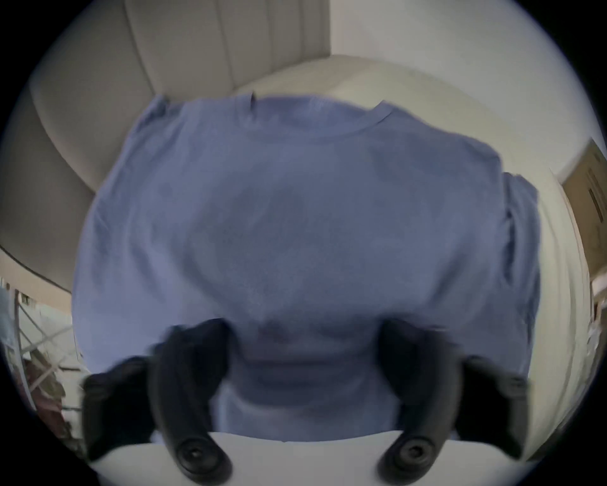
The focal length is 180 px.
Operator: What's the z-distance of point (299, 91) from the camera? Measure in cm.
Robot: Point (299, 91) sits about 29.5cm away.
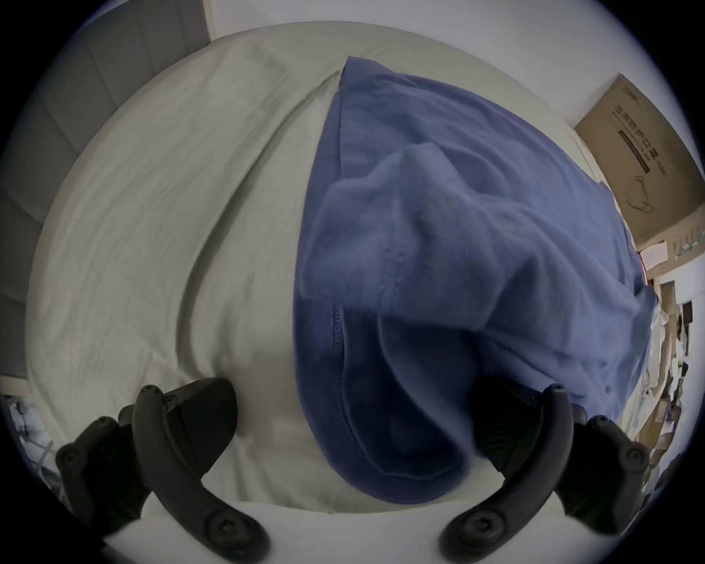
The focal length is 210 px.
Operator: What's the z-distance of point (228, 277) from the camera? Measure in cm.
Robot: Point (228, 277) sits about 7.6cm away.
